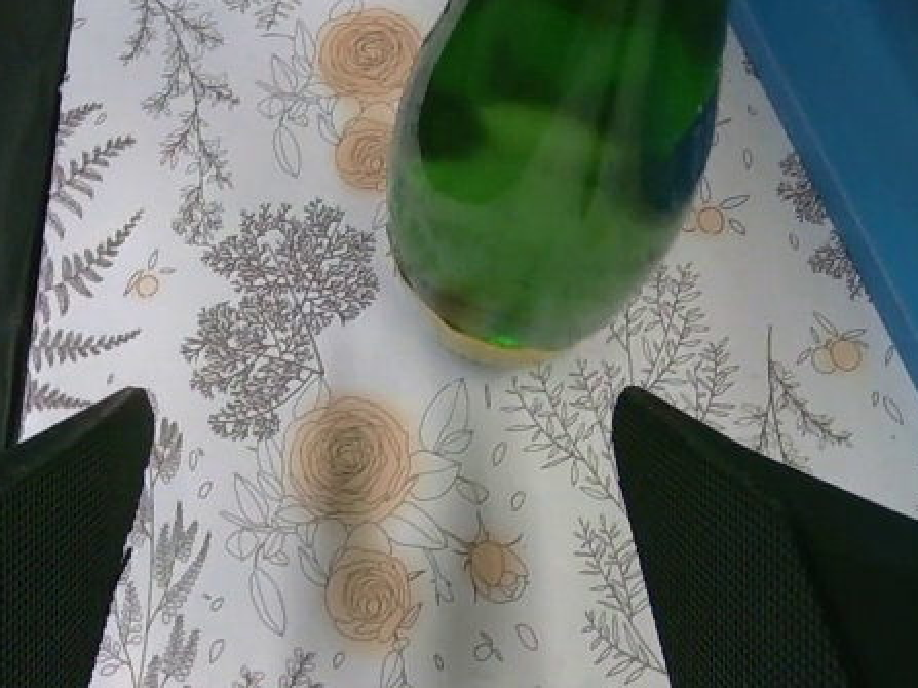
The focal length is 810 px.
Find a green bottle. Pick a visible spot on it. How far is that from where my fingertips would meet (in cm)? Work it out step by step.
Where the fingertips would meet: at (379, 406), depth ≈ 14.9 cm
Green bottle: at (557, 128), depth ≈ 13.3 cm
Ahead = object depth − fingertip depth = 13.3 − 14.9 = -1.6 cm
Right of the fingertips ≈ 3.0 cm
Down from the fingertips ≈ -4.8 cm
Distance = √(ahead² + right² + down²) = √((-1.6)² + 3.0² + (-4.8)²) = 5.9 cm
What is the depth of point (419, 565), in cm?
24.6
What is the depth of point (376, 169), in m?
0.284
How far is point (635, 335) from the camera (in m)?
0.264
